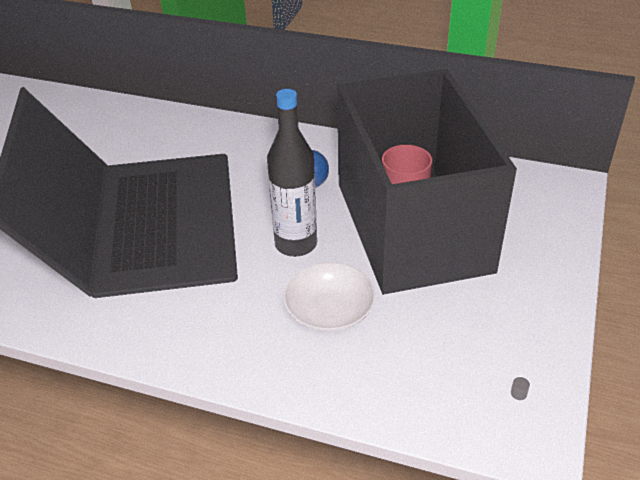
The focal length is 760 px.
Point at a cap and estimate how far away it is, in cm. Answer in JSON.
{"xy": [520, 388], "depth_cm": 106.4}
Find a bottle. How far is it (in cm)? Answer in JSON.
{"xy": [292, 182], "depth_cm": 119.8}
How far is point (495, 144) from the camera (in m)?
1.162
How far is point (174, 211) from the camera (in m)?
1.386
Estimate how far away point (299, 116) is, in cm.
170.9
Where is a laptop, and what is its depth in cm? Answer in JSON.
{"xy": [114, 211], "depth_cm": 139.2}
